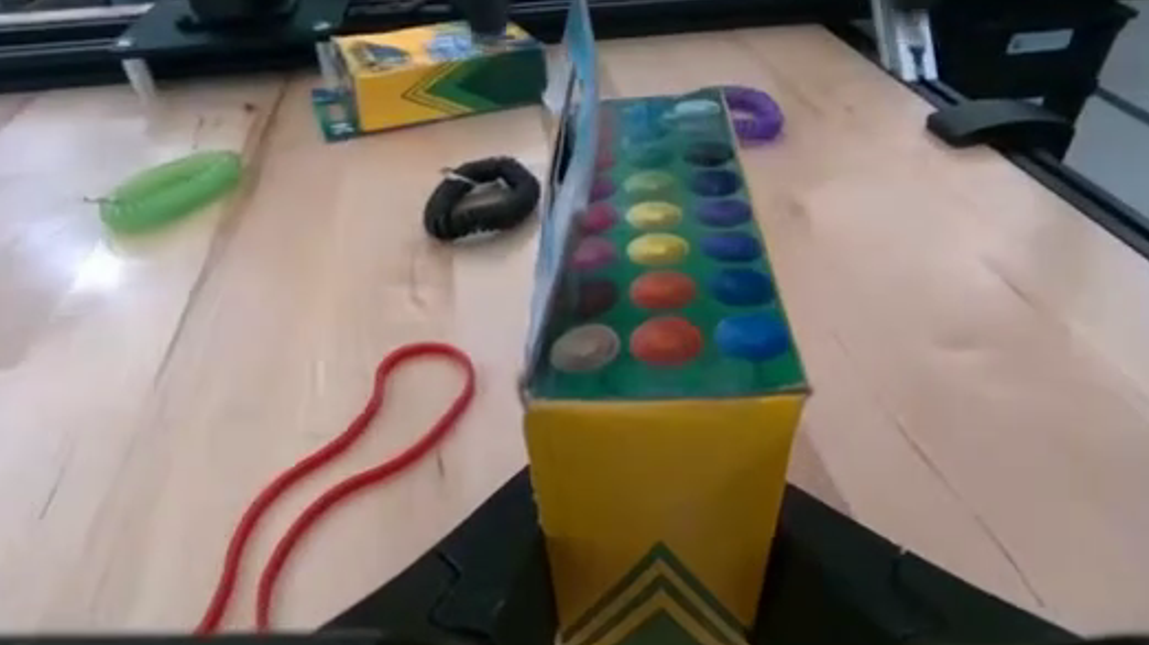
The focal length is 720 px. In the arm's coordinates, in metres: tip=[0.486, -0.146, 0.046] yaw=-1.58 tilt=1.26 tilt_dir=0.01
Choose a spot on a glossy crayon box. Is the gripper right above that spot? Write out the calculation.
Glossy crayon box: pixel (668, 390)
Going straight down, the gripper lands at: (648, 500)
Error right in the picture ≈ 0.000 m
Error up in the picture ≈ -0.023 m (measured in the arm's xy plane; from this camera angle, the point appears above the landing spot)
Picture right, in the arm's axes = (cos(yaw), sin(yaw)) = (cos(-1.58), sin(-1.58)) = (-0.009, -1.000)
Picture up, in the arm's axes = (-sin(yaw), cos(yaw)) = (1.000, -0.009)
Move = error right * picture right + error up * picture up = 0.000 * (-0.009, -1.000) + (-0.023) * (1.000, -0.009) = (-0.023, 0.000) m
Goal = tip + move = (0.486, -0.146) + (-0.023, 0.000) = (0.463, -0.146) m
Distance to move = sqrt((-0.023)^2 + 0.000^2) = 0.023 m
Lined up (within 0.02 m)? 0.023 >= 0.02, so no
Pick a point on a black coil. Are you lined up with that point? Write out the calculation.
Black coil: pixel (452, 223)
Going straight down, the gripper lands at: (648, 500)
Error right in the picture ≈ -0.062 m
Error up in the picture ≈ 0.173 m
Picture right, in the arm's axes = (cos(yaw), sin(yaw)) = (cos(-1.58), sin(-1.58)) = (-0.009, -1.000)
Picture up, in the arm's axes = (-sin(yaw), cos(yaw)) = (1.000, -0.009)
Move = error right * picture right + error up * picture up = -0.062 * (-0.009, -1.000) + 0.173 * (1.000, -0.009) = (0.174, 0.060) m
Goal = tip + move = (0.486, -0.146) + (0.174, 0.060) = (0.660, -0.086) m
Distance to move = sqrt(0.174^2 + 0.060^2) = 0.184 m
Lined up (within 0.02 m)? 0.184 >= 0.02, so no
